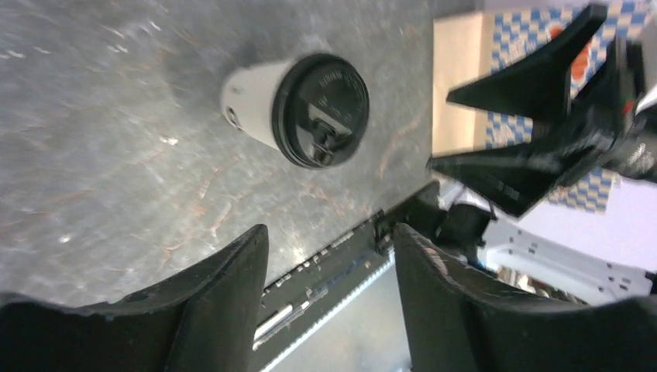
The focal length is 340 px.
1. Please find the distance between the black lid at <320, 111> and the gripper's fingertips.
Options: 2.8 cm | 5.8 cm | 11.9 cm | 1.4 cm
11.9 cm
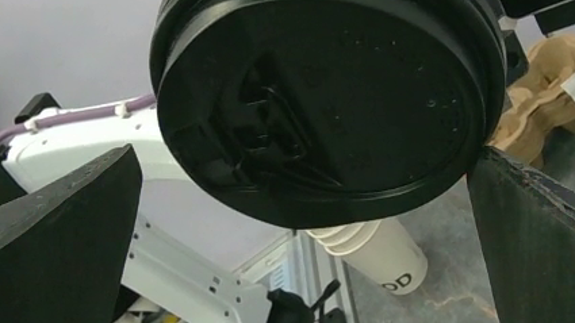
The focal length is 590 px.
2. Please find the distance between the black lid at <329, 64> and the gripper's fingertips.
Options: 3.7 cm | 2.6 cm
3.7 cm
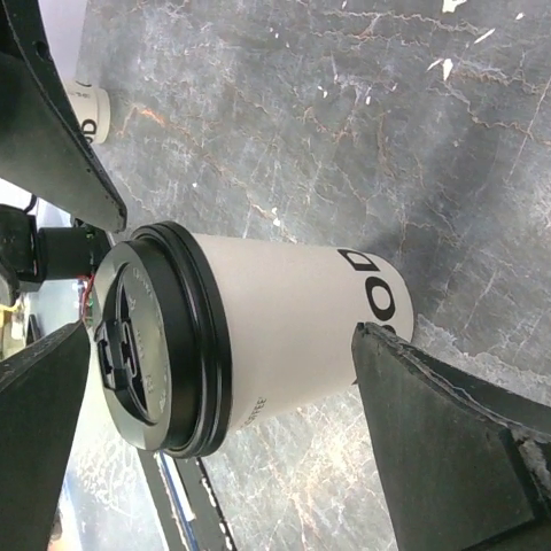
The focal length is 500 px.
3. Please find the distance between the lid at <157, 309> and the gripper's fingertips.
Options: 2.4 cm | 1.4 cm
2.4 cm
